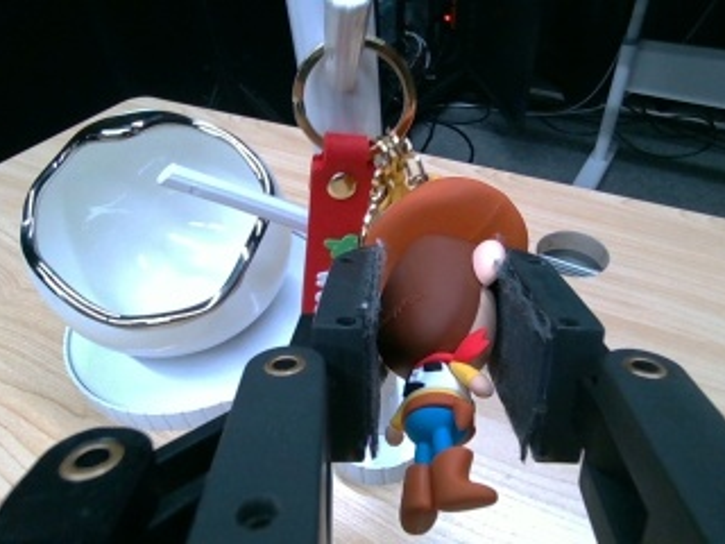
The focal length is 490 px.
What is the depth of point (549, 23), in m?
1.782
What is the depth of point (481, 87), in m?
1.801
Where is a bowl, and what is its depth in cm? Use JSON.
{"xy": [157, 266], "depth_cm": 30.5}
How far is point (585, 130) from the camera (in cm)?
173.6
